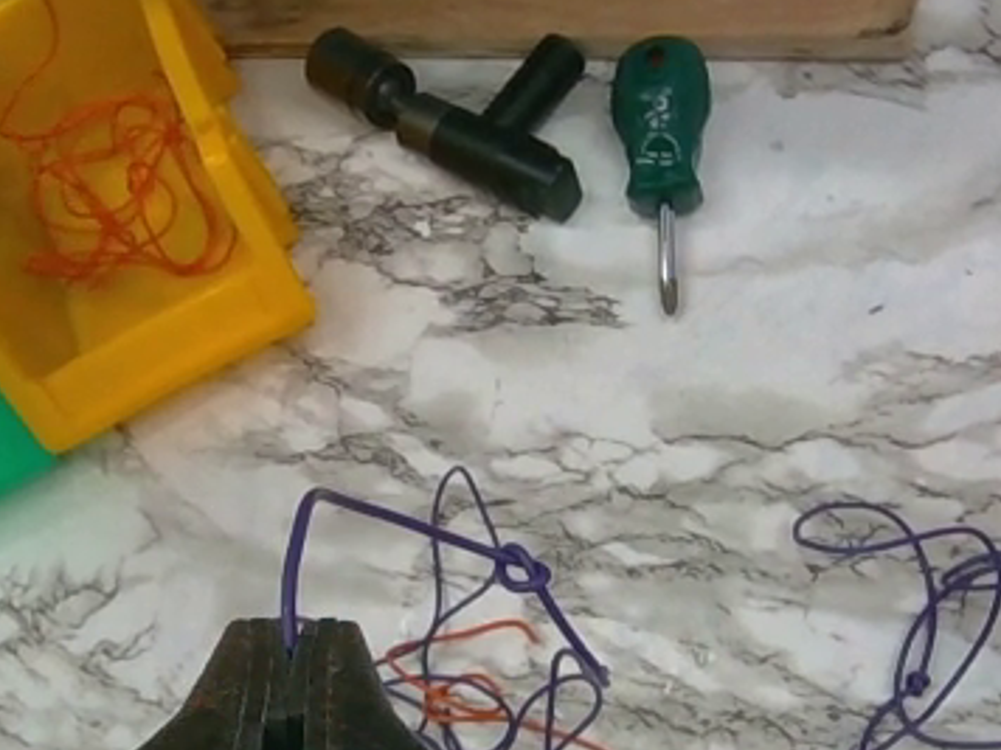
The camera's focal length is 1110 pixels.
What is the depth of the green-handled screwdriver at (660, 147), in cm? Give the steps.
Real span: about 8.5 cm
Opposite edges: (660, 37), (660, 287)
Span in pixels = 287 - 37 = 250 px
Depth = focal length * real span / span in pixels = 1110 * 8.5 / 250 = 37.7 cm
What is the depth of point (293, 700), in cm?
10.9
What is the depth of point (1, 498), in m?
0.473
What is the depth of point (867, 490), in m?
0.337
